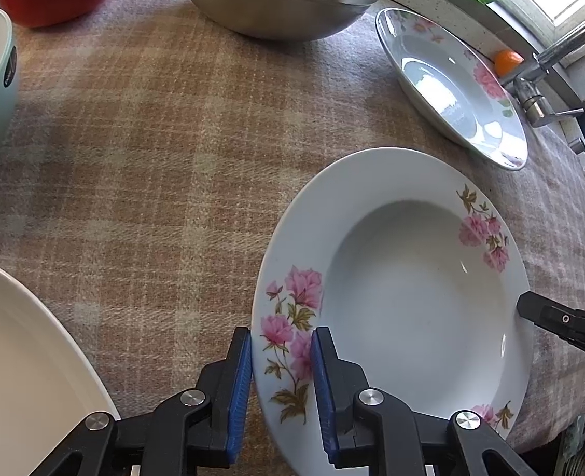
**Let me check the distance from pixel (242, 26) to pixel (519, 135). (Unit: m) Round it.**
About 0.26m apart.

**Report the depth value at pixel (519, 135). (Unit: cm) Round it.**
The camera is 24cm from pixel (519, 135).

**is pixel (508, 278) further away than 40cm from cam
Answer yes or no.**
no

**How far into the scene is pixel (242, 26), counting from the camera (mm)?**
It's about 167mm away.

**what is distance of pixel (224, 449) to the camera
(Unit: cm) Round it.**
I'd estimate 6cm.

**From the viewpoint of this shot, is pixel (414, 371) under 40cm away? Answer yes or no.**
yes

